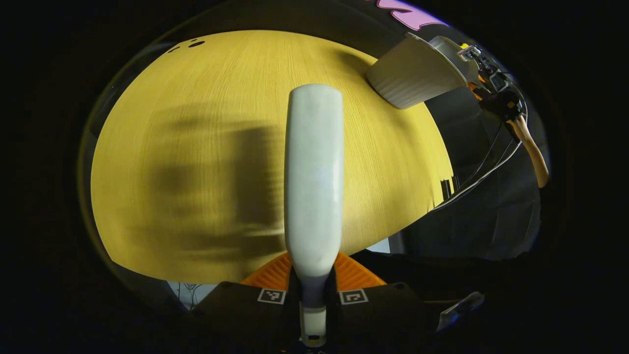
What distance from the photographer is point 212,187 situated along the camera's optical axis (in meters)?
0.127

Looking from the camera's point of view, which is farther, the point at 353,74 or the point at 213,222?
the point at 353,74

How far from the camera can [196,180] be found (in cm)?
12.0

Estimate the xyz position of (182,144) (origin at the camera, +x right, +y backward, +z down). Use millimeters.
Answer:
(-136, -115, -41)

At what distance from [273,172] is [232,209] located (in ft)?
0.195

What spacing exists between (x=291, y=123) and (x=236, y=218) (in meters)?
0.110

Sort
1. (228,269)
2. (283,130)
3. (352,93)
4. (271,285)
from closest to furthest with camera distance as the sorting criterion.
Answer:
1. (271,285)
2. (228,269)
3. (283,130)
4. (352,93)

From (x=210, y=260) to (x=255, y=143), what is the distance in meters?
0.146

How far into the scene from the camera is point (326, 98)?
8.1 cm

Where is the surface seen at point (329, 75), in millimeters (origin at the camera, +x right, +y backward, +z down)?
(28, -227, -214)

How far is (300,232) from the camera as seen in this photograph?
83mm

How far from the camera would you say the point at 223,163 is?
0.445 feet

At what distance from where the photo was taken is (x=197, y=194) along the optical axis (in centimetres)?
11.9

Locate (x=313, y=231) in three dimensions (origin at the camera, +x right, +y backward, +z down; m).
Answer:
(0.000, -0.082, 0.032)

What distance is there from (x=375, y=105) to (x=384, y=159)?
5.18 inches

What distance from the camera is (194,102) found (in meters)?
0.124

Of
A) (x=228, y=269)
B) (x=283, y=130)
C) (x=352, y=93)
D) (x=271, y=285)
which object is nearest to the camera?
(x=271, y=285)

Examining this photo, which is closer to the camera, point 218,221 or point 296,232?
point 296,232

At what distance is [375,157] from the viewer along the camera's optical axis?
23.1 cm

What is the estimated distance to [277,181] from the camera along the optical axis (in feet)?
0.516

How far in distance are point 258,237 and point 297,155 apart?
4.22 inches

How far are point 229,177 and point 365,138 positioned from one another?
200 mm

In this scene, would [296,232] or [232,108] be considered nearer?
[296,232]
